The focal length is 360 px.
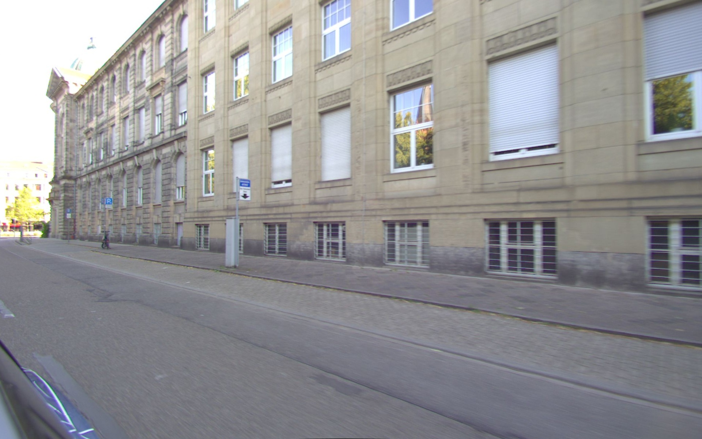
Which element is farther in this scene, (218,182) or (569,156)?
(218,182)

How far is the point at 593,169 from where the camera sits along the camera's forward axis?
7.93 metres

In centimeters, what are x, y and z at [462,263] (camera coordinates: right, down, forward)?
(314, 119, 980)

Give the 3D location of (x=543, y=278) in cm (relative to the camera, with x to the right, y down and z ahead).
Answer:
(470, 140, 867)

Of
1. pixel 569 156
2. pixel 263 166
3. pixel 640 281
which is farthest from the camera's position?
pixel 263 166

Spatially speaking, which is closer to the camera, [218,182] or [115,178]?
[218,182]

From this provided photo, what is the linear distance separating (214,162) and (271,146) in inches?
286

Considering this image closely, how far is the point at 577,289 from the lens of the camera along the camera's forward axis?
26.1ft

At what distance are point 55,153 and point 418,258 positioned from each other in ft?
167

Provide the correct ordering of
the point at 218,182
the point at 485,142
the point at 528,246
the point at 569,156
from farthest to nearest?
the point at 218,182, the point at 485,142, the point at 528,246, the point at 569,156

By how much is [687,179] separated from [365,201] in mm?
7899

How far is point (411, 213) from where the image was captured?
10.9 metres

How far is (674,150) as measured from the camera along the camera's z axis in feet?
23.5

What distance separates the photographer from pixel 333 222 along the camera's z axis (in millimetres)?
13077

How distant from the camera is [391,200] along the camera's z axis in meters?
11.5

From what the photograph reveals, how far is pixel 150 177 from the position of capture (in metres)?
25.8

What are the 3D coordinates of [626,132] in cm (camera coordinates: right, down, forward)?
(585, -173, 760)

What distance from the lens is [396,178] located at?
455 inches

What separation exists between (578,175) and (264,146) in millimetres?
12297

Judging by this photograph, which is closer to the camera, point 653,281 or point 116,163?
point 653,281

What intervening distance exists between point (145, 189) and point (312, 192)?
58.4 feet

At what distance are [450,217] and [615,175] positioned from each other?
375cm

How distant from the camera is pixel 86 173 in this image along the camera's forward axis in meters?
37.4
